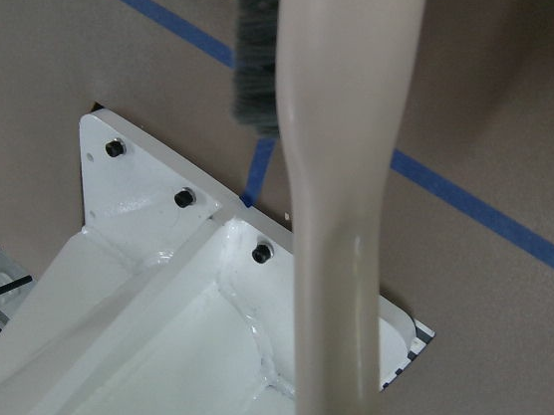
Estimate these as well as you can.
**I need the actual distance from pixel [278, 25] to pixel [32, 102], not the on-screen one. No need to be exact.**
33 cm

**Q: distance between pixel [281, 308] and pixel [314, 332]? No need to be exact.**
20 cm

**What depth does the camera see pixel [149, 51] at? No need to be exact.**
26 cm

